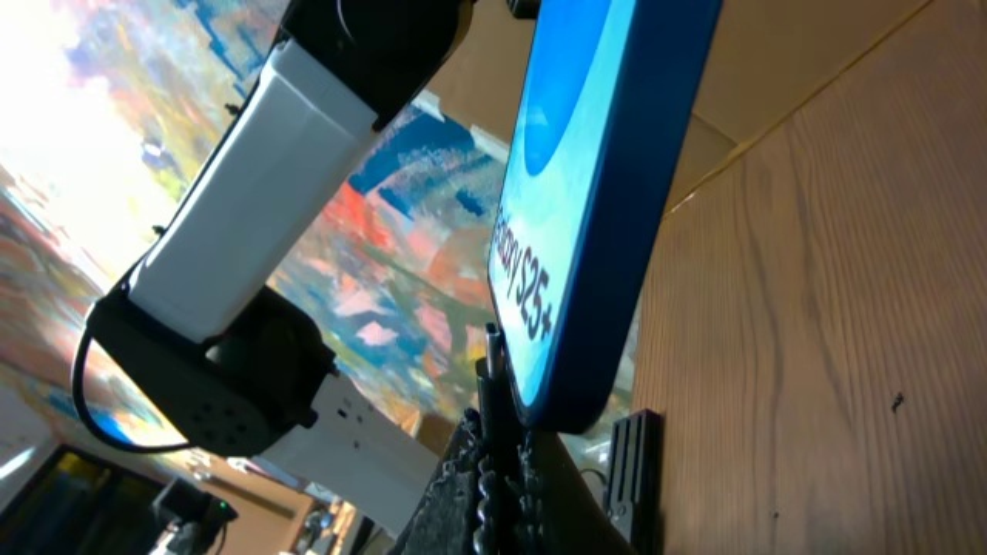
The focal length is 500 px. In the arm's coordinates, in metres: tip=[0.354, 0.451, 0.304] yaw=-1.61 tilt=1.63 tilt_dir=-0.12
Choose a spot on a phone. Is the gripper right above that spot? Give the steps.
Phone: at (619, 48)
Spot straight below the gripper: below the image
Offset right in the image ≈ 0.065 m
Offset up in the image ≈ -0.026 m (measured in the arm's xy plane; from this camera angle, the point appears above the landing spot)
Image right, in the arm's axes = (cos(yaw), sin(yaw)) = (cos(-1.61), sin(-1.61)) = (-0.039, -0.999)
Image up, in the arm's axes = (-sin(yaw), cos(yaw)) = (0.999, -0.039)
Move = offset right × image right + offset up × image up = 0.065 × (-0.039, -0.999) + (-0.026) × (0.999, -0.039) = (-0.029, -0.064) m
Goal = tip + move = (0.354, 0.451) + (-0.029, -0.064) = (0.325, 0.387) m
Distance to move = √((-0.029)² + (-0.064)²) = 0.070 m
Lined up (within 0.02 m)? 0.070 ≥ 0.02, so no
